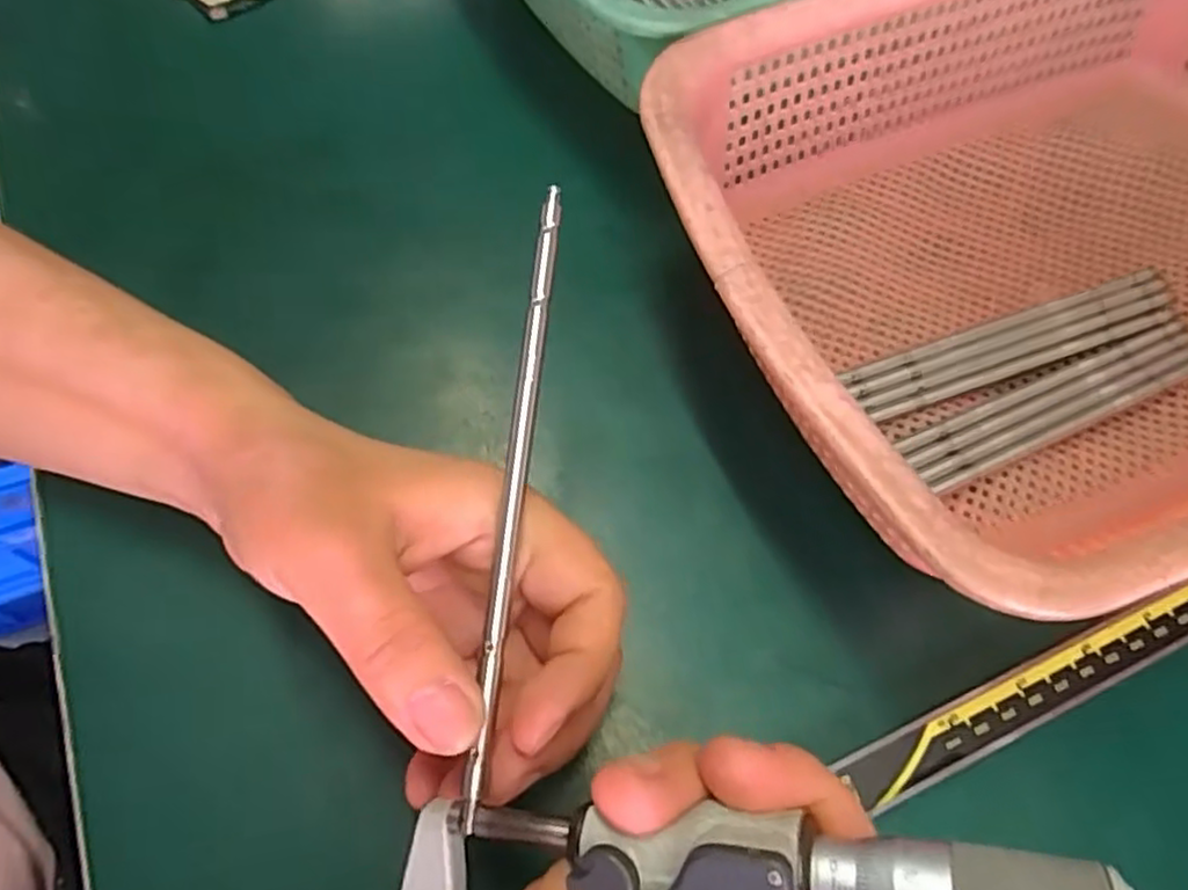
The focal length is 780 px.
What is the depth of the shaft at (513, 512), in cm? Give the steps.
Endpoints: (554, 187), (468, 837)
Real size ≈ 16.6 cm
Apparent size = √((554 - 468)² + (837 - 187)²) = 656 px
Depth = focal length · real size / apparent size = 780 · 16.6 / 656 = 19.7 cm
